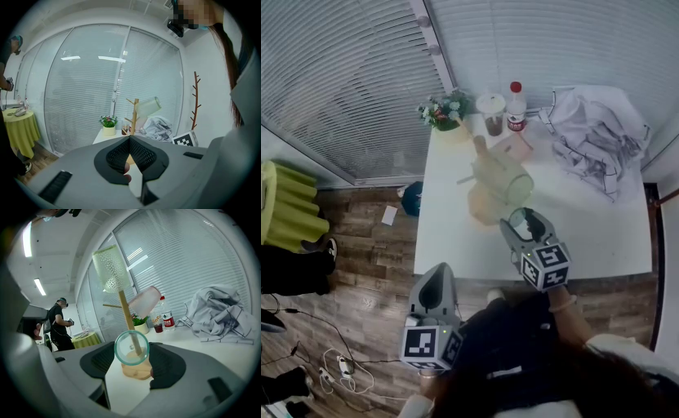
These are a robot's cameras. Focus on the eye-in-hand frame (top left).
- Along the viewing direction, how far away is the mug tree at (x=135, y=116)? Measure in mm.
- 311 mm.
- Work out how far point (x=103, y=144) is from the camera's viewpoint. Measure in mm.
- 73 mm.
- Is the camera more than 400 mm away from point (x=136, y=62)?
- Yes.
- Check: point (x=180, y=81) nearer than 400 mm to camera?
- No.
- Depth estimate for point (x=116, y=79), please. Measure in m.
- 0.631 m.
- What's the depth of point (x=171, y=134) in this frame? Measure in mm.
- 449 mm.
